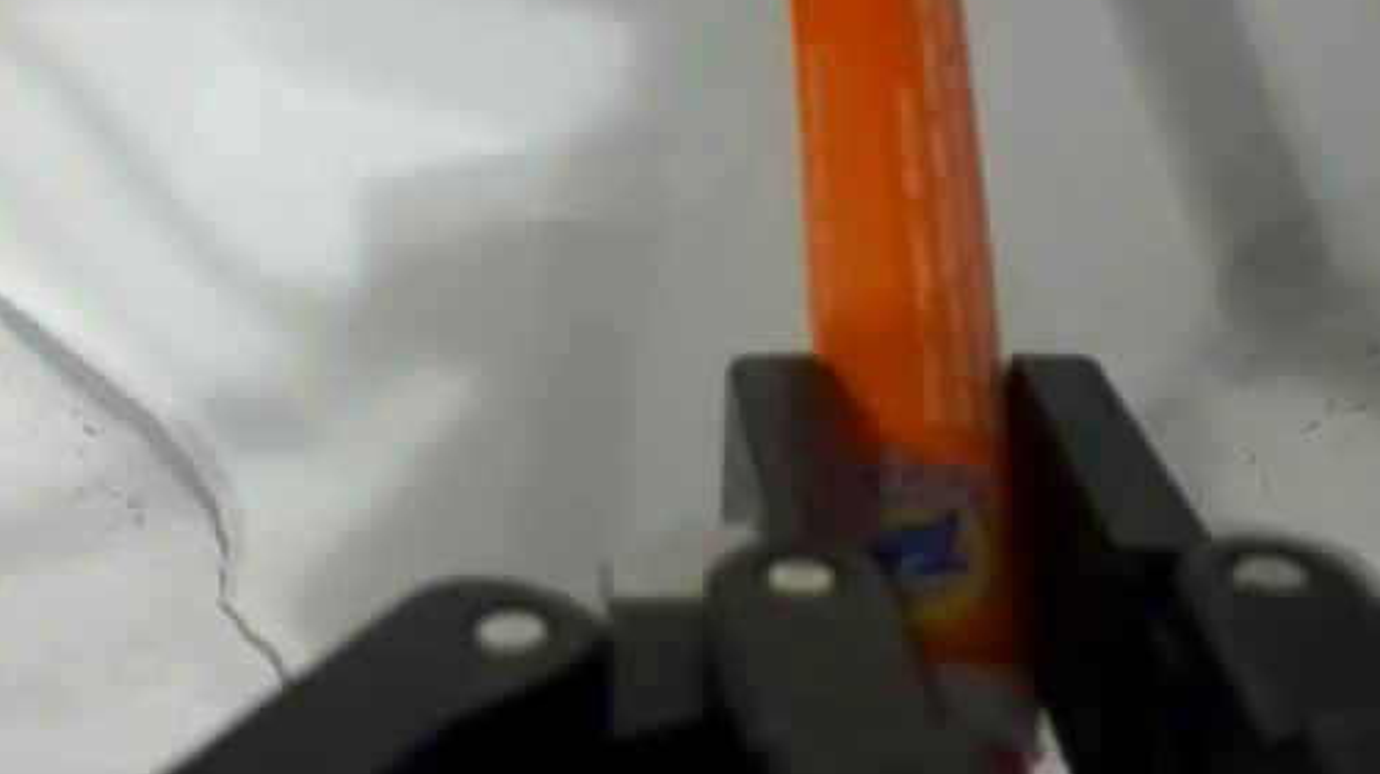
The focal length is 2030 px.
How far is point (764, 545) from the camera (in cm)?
13.3
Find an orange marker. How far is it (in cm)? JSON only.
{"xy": [889, 123], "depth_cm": 18.2}
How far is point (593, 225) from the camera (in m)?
0.336
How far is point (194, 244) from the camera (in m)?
0.345
